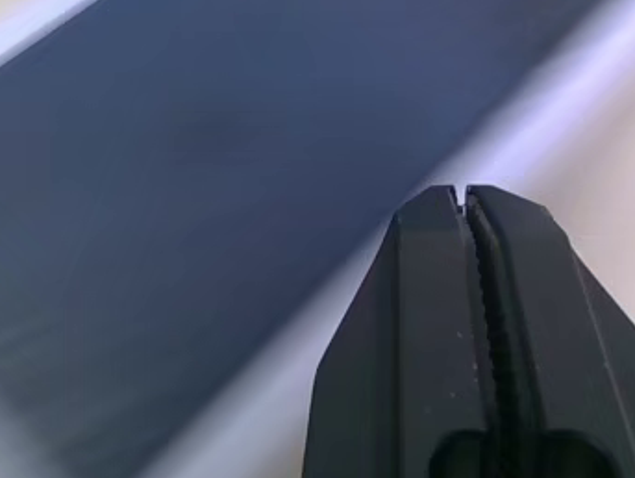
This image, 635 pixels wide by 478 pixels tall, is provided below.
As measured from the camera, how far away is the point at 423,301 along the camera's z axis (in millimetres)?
69

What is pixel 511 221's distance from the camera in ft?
0.26

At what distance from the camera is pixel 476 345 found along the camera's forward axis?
0.217ft

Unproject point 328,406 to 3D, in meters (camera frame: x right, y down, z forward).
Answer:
(0.001, 0.014, 0.065)

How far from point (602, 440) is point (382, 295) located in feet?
0.08

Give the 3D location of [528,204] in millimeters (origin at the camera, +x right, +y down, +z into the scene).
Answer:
(24, -4, 82)

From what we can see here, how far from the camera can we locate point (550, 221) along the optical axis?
0.08 m

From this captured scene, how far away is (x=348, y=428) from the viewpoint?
2.46 inches

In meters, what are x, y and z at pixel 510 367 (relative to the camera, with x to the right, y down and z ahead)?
(0.017, 0.011, 0.064)

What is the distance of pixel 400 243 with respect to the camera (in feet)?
0.25

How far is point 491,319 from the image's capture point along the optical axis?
70 mm

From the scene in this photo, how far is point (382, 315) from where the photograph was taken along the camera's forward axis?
7.0cm

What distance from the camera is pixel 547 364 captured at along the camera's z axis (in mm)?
63
